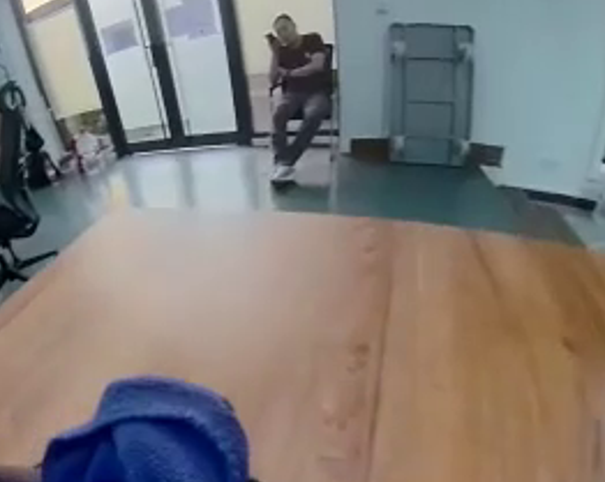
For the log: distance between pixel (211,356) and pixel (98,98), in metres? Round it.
4.4 m
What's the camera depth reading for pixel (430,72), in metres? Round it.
2.8 m
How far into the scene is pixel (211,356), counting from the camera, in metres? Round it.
0.3 m
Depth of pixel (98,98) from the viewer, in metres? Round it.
3.6 m
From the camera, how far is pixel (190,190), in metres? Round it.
2.8 m
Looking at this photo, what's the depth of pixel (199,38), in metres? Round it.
3.3 m
